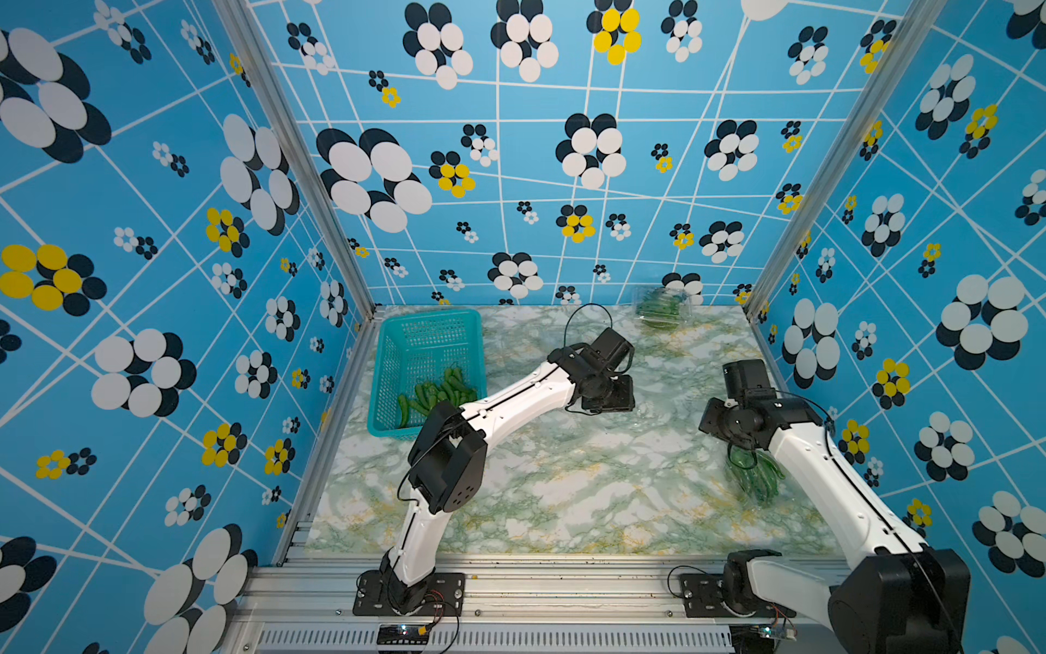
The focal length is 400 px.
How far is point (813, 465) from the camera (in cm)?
49.7
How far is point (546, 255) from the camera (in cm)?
112.5
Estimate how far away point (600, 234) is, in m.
1.073
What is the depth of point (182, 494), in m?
0.629
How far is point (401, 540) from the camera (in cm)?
60.9
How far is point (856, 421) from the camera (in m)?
0.873
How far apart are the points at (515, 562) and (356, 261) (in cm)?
88.1
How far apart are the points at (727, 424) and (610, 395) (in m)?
0.207
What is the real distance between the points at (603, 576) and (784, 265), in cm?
91.9
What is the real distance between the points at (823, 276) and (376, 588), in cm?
119.3
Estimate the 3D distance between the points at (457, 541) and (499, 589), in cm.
12.4
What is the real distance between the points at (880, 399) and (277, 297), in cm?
126.3
